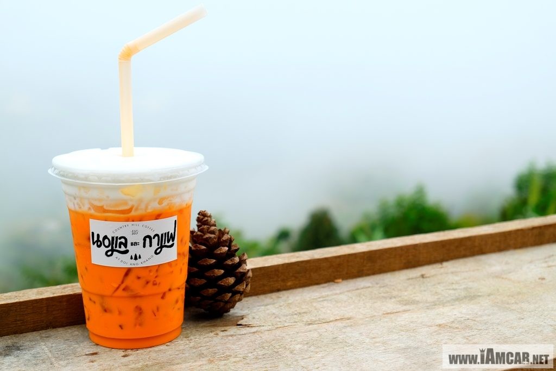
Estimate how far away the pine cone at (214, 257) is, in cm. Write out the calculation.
Opposite edges: (212, 216), (204, 312)
Actual size ≈ 6.9 cm
Size in pixels = √((212 - 204)² + (312 - 216)²) = 96 px
Focal length ≈ 790 px
Depth = focal length · actual size / size in pixels = 790 · 6.9 / 96 = 56.8 cm
